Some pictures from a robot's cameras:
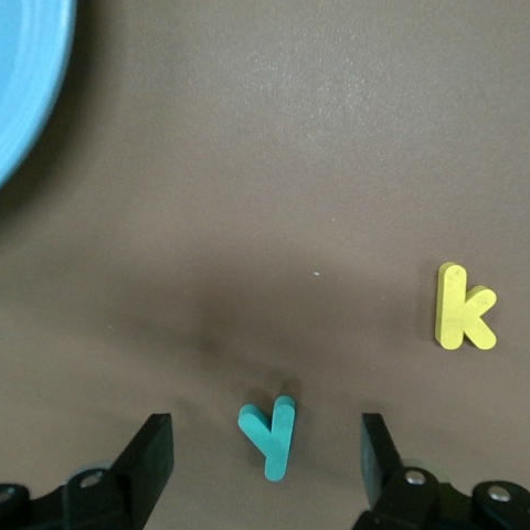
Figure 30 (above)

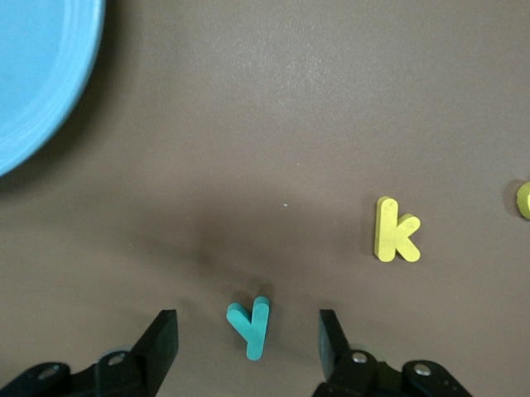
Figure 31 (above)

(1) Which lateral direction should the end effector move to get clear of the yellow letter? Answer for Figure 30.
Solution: left
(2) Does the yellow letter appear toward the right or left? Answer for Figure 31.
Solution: right
